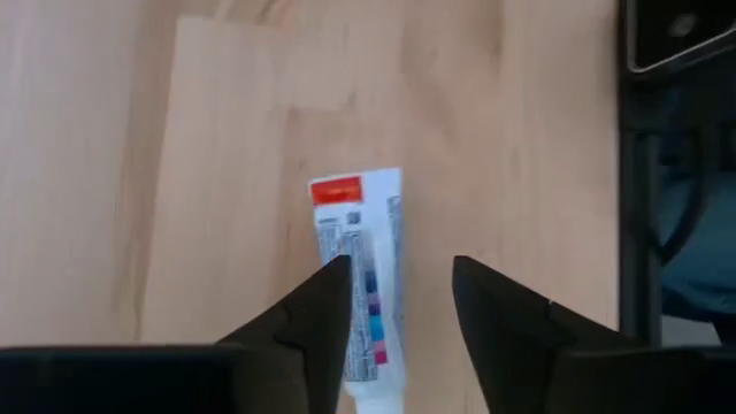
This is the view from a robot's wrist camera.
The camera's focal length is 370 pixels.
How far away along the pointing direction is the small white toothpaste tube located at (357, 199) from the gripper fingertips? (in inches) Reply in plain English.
Looking down the gripper's axis, the fingertips are behind the small white toothpaste tube located at (357, 199) by 1.7 in.
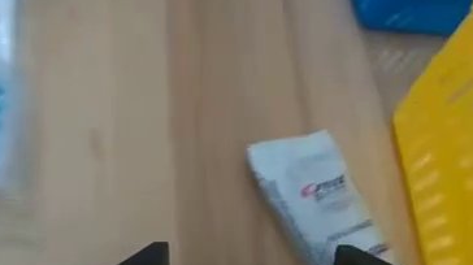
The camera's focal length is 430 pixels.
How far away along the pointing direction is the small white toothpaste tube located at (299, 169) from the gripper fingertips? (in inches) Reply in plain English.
Looking down the gripper's axis, the fingertips are behind the small white toothpaste tube located at (299, 169) by 1.4 in.
